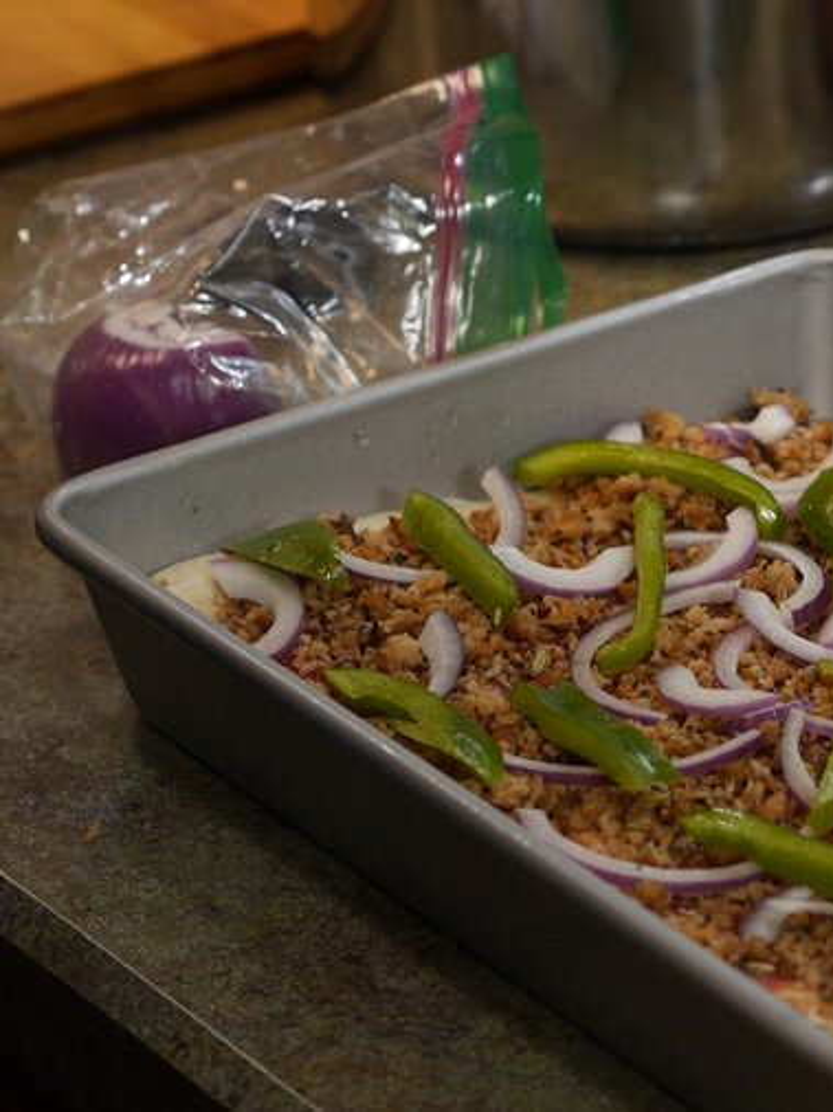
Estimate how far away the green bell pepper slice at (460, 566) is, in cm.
120.1
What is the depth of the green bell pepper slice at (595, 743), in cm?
111.8
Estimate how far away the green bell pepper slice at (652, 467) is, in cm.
124.6
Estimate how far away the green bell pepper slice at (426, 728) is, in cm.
112.8
